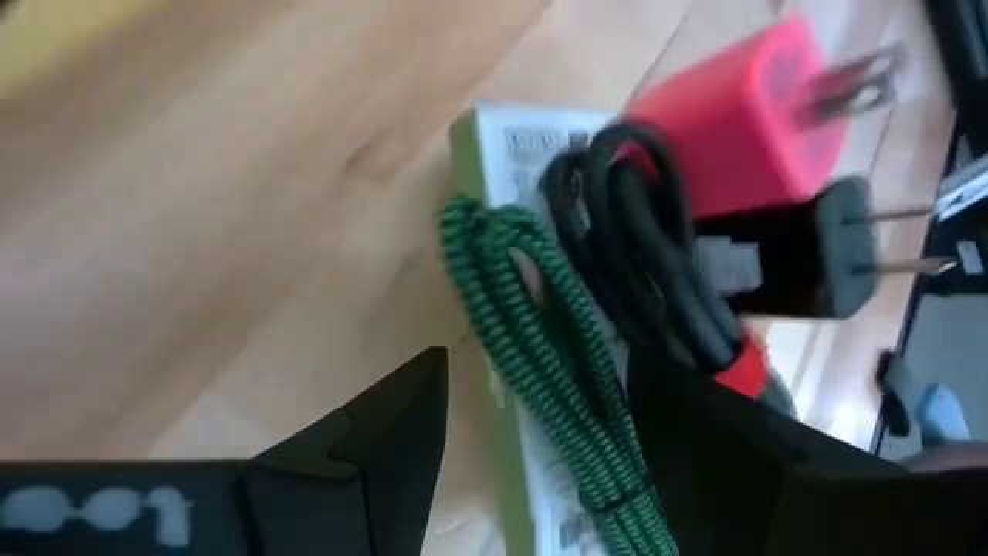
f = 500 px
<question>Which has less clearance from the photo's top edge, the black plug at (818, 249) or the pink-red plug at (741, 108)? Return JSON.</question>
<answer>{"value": "the pink-red plug"}</answer>
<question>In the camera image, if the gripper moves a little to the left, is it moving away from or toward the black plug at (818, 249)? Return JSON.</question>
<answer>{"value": "away from"}</answer>
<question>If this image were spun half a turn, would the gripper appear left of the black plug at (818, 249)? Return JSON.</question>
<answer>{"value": "no"}</answer>
